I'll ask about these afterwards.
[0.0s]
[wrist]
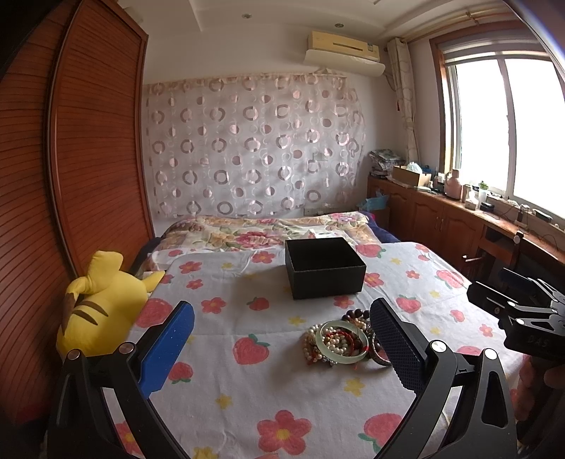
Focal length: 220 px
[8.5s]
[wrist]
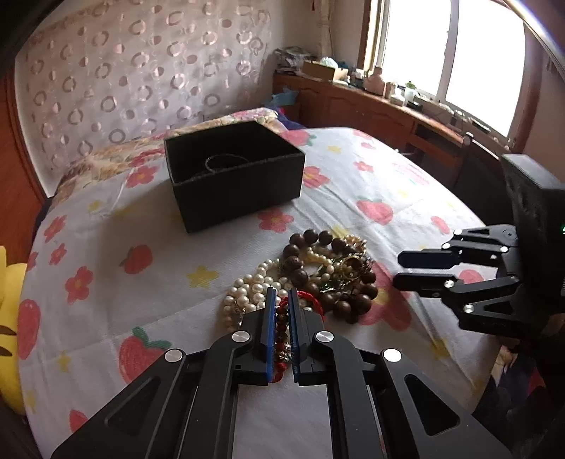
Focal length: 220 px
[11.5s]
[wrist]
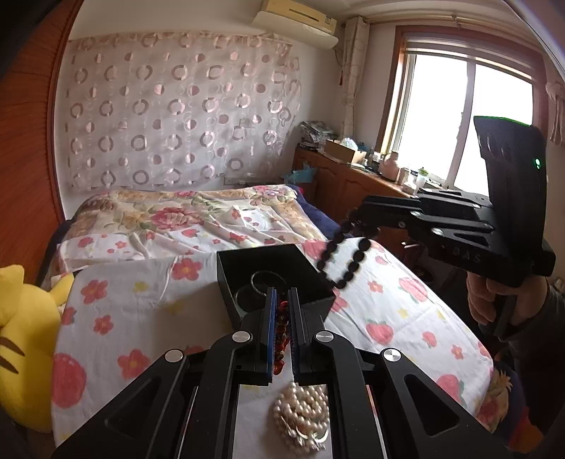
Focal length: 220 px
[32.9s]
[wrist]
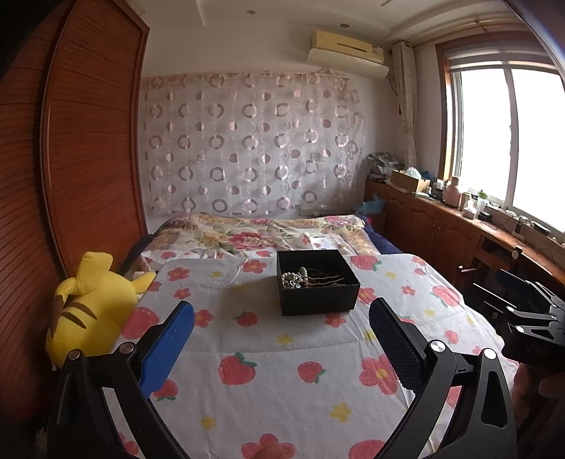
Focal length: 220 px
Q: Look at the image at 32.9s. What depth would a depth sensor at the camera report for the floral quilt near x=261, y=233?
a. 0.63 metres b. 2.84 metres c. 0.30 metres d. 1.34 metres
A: d
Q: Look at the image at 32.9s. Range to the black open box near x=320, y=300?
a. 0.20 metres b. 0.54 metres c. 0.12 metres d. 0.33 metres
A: d
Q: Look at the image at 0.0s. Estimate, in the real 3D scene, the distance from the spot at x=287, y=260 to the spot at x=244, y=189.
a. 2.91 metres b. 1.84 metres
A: b
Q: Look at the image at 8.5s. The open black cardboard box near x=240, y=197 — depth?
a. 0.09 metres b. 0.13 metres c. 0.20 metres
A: c
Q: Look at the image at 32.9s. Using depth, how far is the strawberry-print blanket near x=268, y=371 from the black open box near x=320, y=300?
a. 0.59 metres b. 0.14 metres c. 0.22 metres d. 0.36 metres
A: b
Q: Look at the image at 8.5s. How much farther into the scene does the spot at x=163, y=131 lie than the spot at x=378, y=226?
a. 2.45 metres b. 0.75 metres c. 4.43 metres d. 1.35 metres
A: d
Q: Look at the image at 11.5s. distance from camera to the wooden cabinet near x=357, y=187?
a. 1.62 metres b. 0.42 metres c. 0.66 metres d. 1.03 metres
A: a
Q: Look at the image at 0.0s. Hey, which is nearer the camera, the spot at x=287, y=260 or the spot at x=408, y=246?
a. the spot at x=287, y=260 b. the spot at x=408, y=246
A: a
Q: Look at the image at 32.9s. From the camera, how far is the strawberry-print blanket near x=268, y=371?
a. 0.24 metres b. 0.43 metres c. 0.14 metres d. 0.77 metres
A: a
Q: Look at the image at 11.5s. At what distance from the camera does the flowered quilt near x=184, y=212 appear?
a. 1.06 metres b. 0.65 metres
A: a
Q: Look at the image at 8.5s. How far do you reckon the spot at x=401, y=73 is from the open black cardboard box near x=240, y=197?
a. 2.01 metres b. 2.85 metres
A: a
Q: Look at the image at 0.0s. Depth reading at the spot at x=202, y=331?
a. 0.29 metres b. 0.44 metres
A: a
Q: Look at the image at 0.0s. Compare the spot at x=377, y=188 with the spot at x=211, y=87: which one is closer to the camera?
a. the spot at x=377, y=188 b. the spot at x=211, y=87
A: b
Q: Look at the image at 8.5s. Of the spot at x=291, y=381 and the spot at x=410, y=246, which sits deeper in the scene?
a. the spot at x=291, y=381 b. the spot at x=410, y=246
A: b
